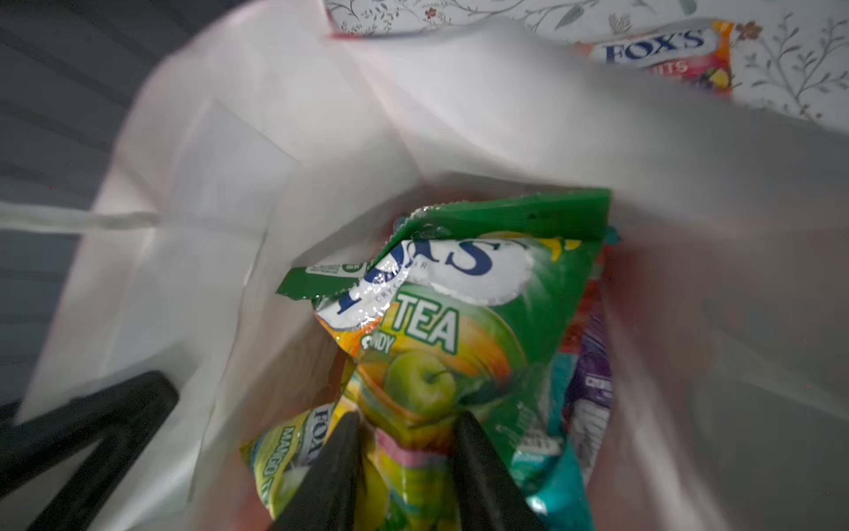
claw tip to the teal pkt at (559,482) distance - 4 centimeters
